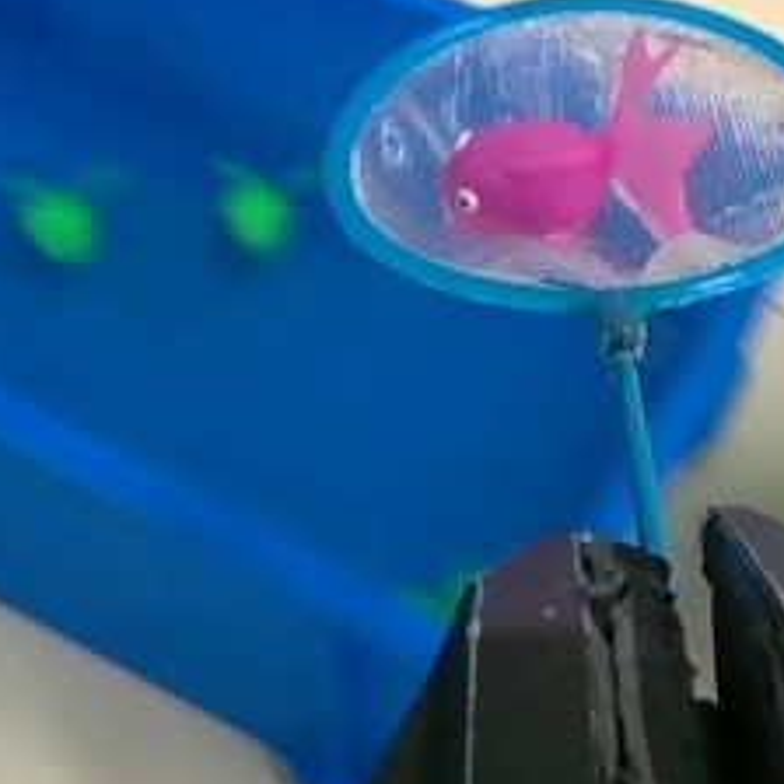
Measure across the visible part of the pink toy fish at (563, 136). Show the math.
Actual size: about 3.7 cm
Opposite edges: (463, 136), (708, 136)
Apparent size = 708 - 463 = 245 px
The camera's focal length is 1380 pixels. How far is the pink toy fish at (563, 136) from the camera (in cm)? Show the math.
Depth = focal length * actual size / apparent size = 1380 * 3.7 / 245 = 20.8 cm
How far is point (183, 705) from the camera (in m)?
0.30
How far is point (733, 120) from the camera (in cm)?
20.7
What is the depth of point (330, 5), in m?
0.36
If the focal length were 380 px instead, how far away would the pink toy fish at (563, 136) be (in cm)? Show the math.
Depth = focal length * actual size / apparent size = 380 * 3.7 / 245 = 5.7 cm
